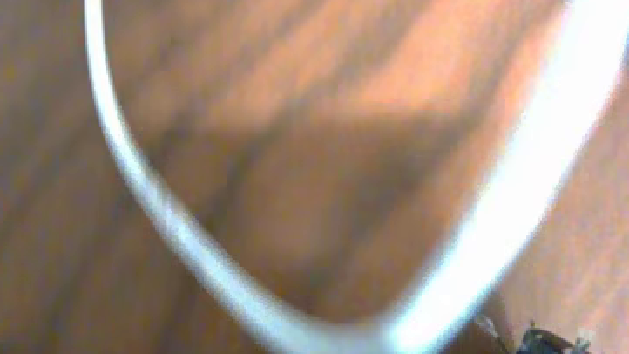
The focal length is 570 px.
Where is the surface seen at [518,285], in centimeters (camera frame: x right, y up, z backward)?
(3.6, -1.9, -10.8)

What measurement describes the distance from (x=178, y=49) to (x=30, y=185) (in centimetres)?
3.8

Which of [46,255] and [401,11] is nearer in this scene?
[46,255]

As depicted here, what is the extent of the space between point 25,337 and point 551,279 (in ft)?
0.309

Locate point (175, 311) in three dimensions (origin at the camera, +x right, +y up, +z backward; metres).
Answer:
(-0.025, -0.024, -0.097)

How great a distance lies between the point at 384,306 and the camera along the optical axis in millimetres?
103

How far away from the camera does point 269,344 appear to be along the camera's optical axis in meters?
0.099

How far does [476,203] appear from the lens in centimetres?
11.0

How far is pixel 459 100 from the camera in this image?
114 millimetres

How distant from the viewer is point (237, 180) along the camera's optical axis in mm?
104

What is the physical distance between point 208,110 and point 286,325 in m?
0.042

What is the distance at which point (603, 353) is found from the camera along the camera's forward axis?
0.352 ft

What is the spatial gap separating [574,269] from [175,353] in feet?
0.239

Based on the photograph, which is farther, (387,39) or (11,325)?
(387,39)

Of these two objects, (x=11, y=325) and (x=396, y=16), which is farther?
(x=396, y=16)

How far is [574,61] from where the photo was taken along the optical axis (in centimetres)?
11.9

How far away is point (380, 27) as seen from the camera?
0.115 meters

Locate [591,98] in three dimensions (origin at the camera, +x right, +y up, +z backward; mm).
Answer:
(52, 15, -118)

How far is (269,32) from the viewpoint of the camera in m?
0.111
